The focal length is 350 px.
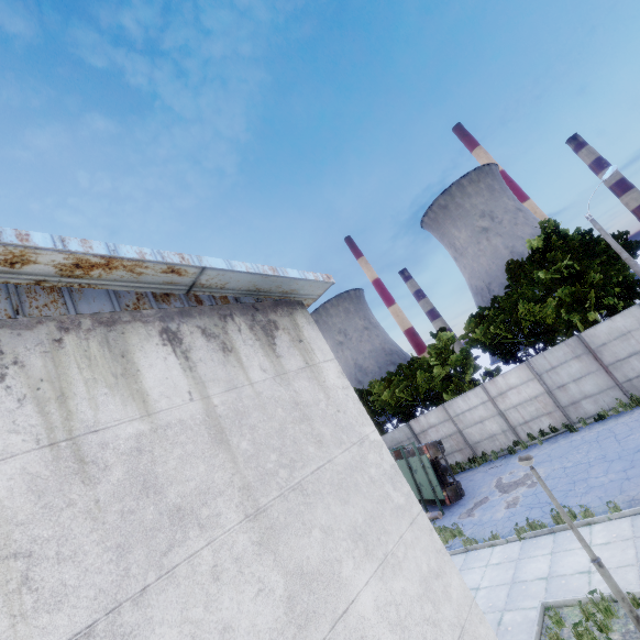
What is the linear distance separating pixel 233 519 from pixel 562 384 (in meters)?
20.1

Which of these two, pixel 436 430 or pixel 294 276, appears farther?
pixel 436 430

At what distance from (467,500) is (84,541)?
17.4 meters

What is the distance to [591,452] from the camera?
46.2 ft

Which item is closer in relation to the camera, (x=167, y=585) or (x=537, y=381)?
(x=167, y=585)

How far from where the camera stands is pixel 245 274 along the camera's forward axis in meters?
5.15

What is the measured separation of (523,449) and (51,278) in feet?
70.4

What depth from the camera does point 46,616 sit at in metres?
2.44

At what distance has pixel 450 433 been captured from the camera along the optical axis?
22.1 meters

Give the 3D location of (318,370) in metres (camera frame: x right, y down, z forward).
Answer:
(-0.03, 0.83, 5.82)

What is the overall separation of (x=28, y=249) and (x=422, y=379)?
2349 cm

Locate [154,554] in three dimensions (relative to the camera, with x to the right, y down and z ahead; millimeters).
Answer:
(-1431, 2030, 3028)

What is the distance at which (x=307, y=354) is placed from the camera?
587 cm

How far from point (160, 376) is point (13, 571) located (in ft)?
6.30

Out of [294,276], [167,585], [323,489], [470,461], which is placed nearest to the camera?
[167,585]

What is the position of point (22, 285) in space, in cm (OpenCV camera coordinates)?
(-305, -35, 359)

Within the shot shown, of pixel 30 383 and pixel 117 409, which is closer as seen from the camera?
pixel 30 383

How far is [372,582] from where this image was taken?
4.23 m

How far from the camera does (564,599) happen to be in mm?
7736

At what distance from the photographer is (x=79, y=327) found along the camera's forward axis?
146 inches

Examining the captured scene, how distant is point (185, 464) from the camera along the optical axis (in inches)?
142

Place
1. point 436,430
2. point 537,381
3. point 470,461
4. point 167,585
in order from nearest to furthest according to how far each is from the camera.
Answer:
1. point 167,585
2. point 537,381
3. point 470,461
4. point 436,430

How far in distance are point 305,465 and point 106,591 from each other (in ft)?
7.78
